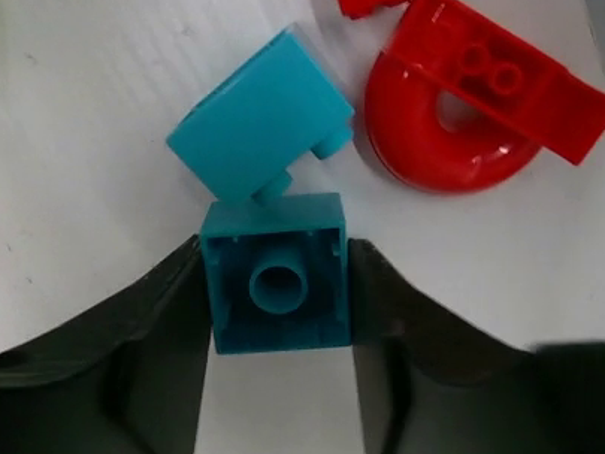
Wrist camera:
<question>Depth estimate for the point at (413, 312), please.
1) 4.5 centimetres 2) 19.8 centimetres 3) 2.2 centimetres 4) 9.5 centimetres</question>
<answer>4</answer>
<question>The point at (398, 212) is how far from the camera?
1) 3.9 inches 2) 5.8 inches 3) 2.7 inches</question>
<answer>2</answer>
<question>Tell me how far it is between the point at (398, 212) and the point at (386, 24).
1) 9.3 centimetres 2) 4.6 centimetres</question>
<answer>2</answer>
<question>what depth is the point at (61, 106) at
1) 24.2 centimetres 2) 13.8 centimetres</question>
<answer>2</answer>
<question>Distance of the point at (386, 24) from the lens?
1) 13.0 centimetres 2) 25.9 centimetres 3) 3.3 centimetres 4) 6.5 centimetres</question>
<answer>1</answer>
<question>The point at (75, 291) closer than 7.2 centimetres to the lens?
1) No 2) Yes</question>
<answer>1</answer>
